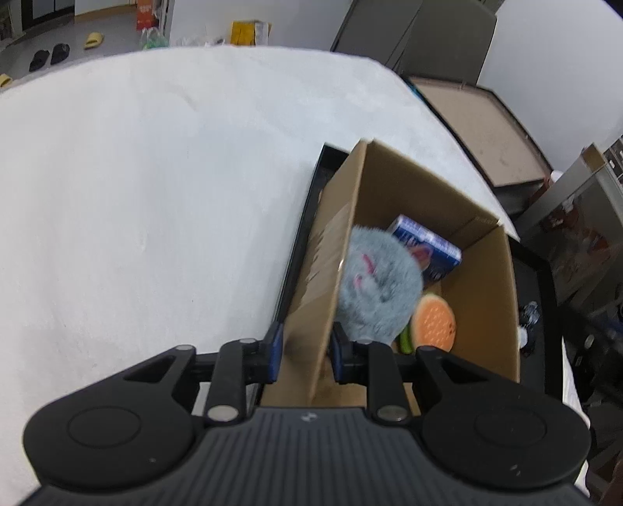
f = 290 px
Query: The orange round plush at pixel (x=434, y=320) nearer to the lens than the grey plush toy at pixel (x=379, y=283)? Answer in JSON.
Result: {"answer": false}
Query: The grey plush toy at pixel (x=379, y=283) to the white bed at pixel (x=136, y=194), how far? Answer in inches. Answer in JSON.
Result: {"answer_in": 8.6}
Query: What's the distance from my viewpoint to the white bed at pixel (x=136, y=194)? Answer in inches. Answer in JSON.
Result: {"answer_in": 8.8}
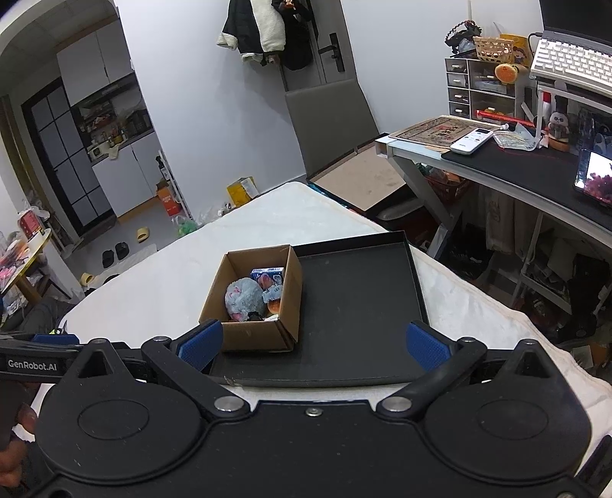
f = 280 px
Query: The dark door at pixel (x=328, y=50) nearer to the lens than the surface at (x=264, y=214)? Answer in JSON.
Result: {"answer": false}
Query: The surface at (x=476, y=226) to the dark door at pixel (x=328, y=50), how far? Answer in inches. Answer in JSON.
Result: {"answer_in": 40.3}
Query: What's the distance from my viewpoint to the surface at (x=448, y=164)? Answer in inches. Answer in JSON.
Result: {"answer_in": 17.8}
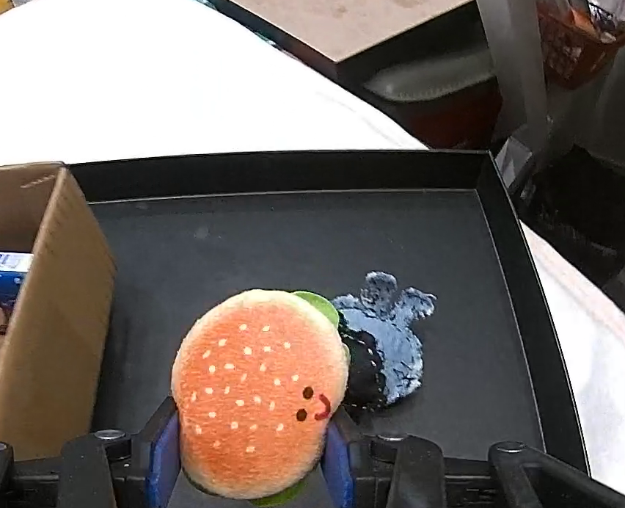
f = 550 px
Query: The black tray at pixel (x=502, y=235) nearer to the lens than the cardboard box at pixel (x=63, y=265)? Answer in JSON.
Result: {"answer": false}
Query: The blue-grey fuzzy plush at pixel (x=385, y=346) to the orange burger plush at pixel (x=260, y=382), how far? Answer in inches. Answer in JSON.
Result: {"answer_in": 5.8}
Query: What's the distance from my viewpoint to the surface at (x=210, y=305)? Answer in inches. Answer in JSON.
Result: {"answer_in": 11.4}
